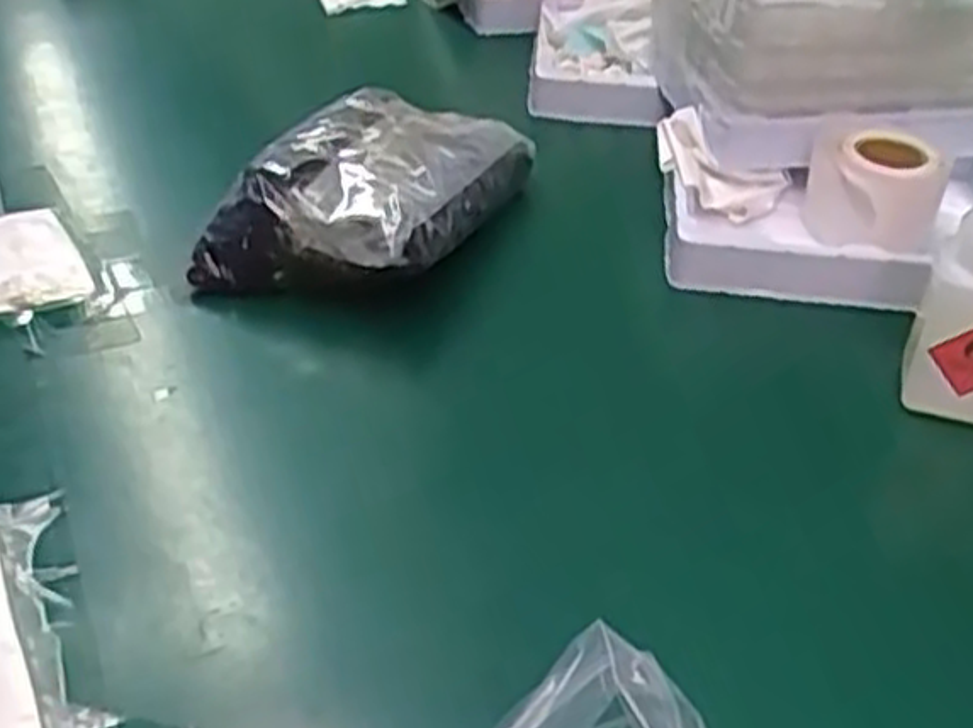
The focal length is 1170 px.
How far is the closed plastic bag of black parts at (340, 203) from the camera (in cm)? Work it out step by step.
Endpoints: (215, 293), (481, 117)
Real size: about 18.7 cm
Apparent size = sqrt((481 - 215)^2 + (293 - 117)^2) = 319 px
Distance from the camera = focal length * real size / apparent size = 1170 * 18.7 / 319 = 68.6 cm
